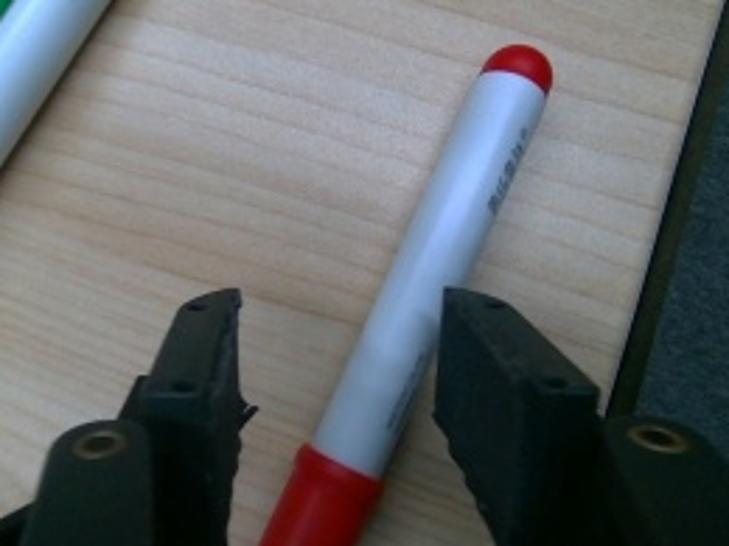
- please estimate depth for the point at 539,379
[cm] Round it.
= 7
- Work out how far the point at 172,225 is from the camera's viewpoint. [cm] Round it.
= 13
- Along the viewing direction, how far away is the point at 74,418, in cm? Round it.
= 12
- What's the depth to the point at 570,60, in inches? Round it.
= 6
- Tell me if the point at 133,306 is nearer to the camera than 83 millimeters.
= no
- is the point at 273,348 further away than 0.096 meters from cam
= yes
